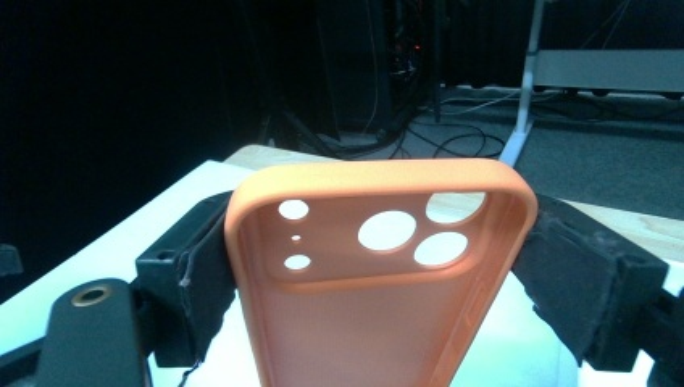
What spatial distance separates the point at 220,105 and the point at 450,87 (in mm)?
1448

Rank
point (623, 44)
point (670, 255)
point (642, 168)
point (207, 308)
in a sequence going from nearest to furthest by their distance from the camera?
point (207, 308)
point (670, 255)
point (642, 168)
point (623, 44)

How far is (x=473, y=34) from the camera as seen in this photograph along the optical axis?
6.312 feet

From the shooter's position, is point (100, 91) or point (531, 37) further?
point (531, 37)

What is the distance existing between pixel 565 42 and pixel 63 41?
191.1 centimetres

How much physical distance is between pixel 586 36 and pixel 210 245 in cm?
200.1

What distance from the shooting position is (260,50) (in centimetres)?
141.9

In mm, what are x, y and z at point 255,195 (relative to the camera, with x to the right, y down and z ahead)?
(-17, 1, 71)

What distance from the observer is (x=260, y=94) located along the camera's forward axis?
1557mm

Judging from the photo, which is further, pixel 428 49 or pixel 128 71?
pixel 428 49

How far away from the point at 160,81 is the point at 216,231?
1.248 meters

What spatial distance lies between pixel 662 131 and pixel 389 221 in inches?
68.43

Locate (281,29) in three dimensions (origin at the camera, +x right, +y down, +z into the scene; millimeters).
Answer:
(-239, -651, 1398)

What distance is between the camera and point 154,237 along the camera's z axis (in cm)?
48.2

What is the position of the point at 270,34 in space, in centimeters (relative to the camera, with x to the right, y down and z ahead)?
(-29.0, -64.5, 142.7)

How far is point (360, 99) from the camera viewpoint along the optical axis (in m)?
1.618

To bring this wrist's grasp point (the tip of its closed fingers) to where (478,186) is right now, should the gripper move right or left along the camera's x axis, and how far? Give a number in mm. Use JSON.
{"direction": "right", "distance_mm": 20}

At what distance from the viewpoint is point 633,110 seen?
1662mm

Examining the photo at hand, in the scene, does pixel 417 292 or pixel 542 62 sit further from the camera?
pixel 542 62

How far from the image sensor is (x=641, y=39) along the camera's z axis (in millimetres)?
1497

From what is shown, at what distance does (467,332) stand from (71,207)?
1.153 metres

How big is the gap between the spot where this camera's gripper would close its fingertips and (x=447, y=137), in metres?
1.758

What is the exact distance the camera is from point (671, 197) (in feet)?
3.992

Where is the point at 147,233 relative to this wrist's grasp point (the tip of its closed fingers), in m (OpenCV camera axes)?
(-0.282, 0.051, 0.381)

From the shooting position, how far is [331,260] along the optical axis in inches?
3.54

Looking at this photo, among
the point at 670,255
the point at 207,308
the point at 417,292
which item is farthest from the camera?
the point at 670,255

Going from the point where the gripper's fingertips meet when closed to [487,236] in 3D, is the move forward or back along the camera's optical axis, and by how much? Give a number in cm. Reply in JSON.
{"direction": "back", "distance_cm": 2.4}
